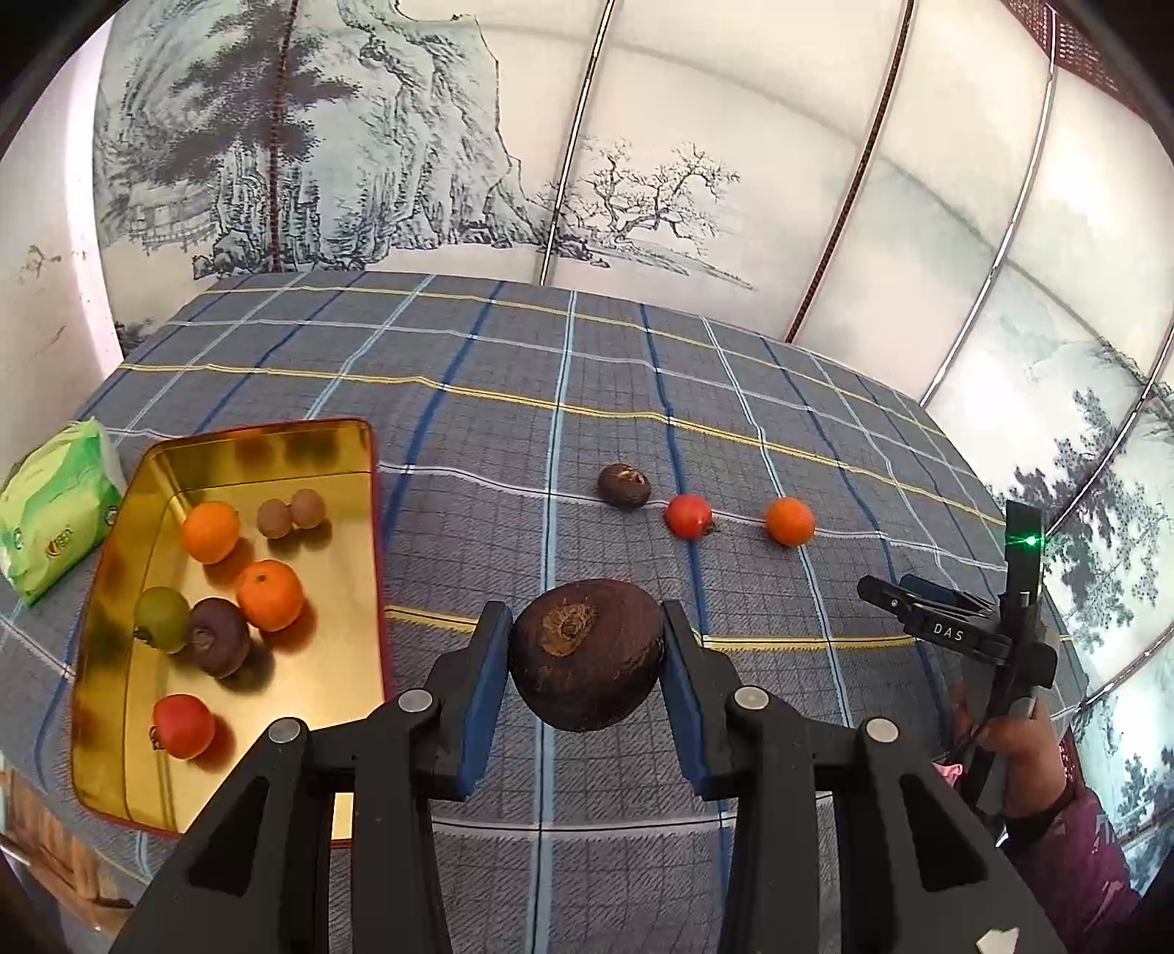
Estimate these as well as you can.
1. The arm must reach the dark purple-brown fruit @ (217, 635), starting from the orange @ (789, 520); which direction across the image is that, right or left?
left
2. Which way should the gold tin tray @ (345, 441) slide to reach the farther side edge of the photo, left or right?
right
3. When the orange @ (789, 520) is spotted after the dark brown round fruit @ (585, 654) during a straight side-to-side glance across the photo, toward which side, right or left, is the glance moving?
right
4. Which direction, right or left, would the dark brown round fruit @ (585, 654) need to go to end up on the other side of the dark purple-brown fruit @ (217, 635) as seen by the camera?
left
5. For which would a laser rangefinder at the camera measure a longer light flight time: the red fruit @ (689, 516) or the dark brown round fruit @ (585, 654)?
the red fruit
